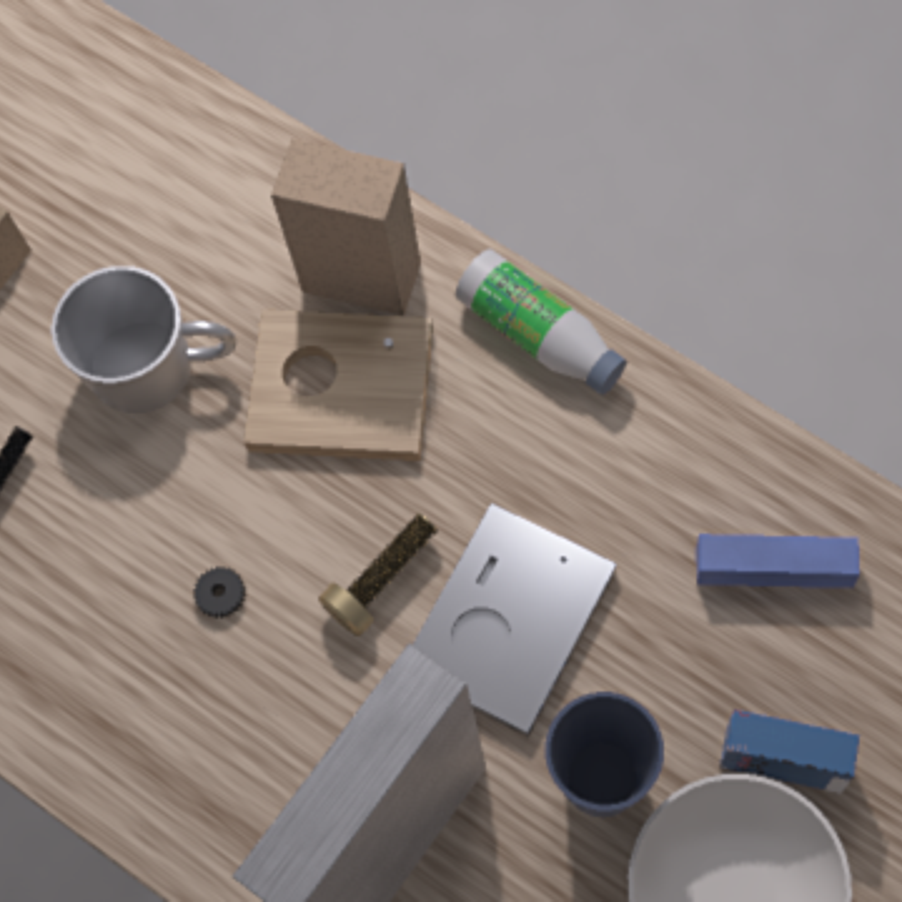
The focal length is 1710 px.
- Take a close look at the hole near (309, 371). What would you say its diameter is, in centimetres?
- Approximately 3.9 cm.
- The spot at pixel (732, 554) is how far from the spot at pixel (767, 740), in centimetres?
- Approximately 13.1 cm.
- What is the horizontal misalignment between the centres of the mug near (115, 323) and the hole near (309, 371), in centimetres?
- Approximately 12.3 cm.
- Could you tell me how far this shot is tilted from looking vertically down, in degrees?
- Approximately 22°.
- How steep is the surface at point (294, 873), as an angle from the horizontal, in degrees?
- Approximately 0°.
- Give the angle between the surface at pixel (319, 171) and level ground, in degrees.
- Approximately 0°.
